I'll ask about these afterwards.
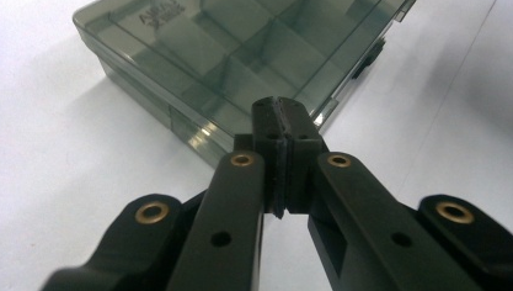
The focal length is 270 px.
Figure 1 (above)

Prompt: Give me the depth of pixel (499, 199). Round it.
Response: 23 centimeters or so.

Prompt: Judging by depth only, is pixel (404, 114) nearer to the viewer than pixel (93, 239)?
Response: no

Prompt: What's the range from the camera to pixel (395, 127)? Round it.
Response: Looks like 23 centimeters.

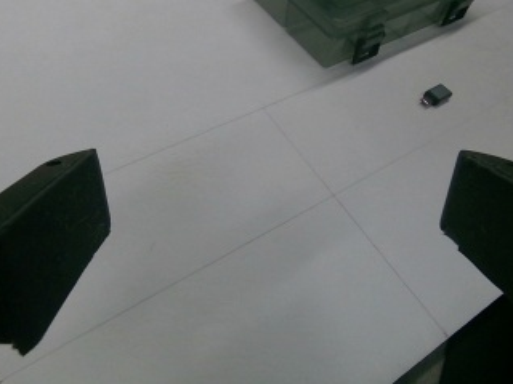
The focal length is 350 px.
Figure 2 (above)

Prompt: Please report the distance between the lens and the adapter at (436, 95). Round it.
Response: Around 29 centimeters.

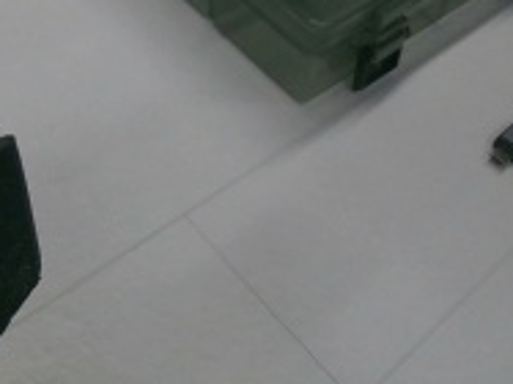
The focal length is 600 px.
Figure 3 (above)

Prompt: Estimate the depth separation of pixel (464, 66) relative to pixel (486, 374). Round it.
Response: Around 8 centimeters, I think.

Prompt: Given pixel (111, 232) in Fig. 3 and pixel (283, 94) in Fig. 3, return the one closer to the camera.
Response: Pixel (111, 232) in Fig. 3 sits closer.

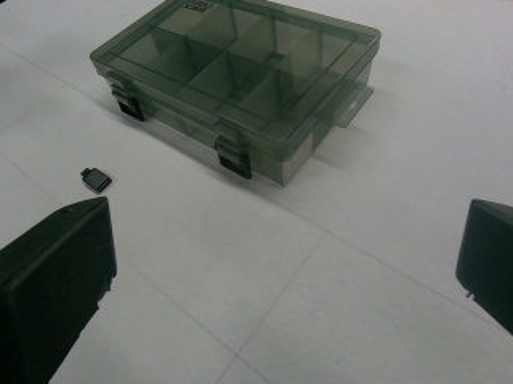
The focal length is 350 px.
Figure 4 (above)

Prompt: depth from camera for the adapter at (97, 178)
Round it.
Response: Close to 27 centimeters.

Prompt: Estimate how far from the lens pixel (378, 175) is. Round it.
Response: Somewhere near 24 centimeters.

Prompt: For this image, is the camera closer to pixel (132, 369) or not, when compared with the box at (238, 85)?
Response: yes

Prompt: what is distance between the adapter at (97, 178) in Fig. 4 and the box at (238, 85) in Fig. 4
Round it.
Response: Around 14 centimeters, point to point.

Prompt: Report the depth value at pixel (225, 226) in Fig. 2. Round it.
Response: Approximately 23 centimeters.

